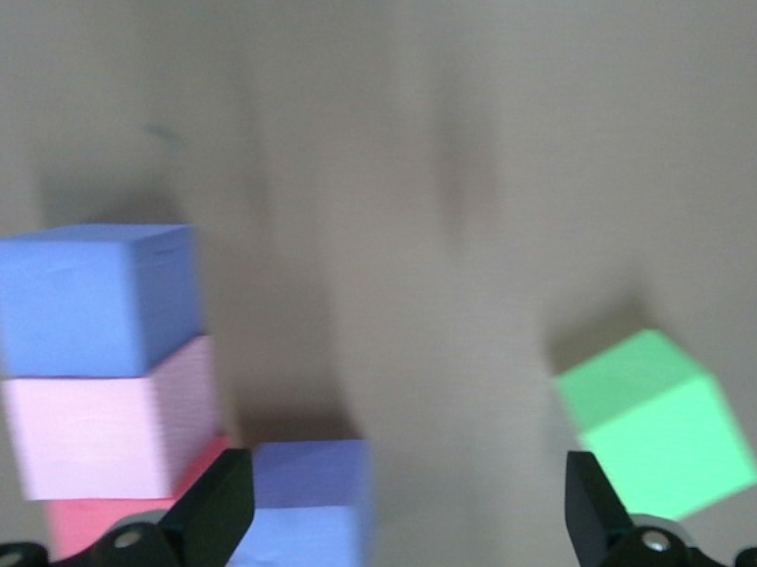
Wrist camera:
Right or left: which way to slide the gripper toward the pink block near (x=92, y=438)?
left

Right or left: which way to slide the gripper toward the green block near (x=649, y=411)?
right

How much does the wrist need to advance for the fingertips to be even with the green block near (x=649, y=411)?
62 millimeters forward.

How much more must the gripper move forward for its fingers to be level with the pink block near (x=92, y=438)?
Around 69 millimeters forward.

